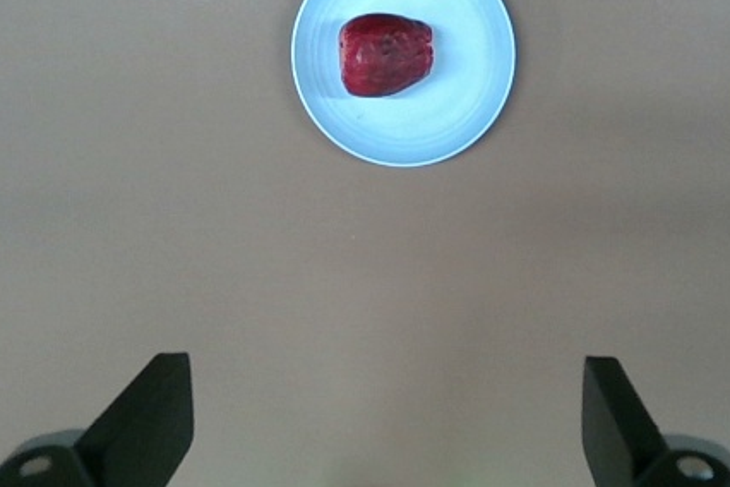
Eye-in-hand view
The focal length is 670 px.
If both were equally far from the lens, would the dark red apple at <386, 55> block more of the view behind it than the blue plate at <413, 127>?

no

For the sentence 'the dark red apple is ___ than the blue plate at <413, 127>', which word would give a correct statement, smaller or bigger?

smaller

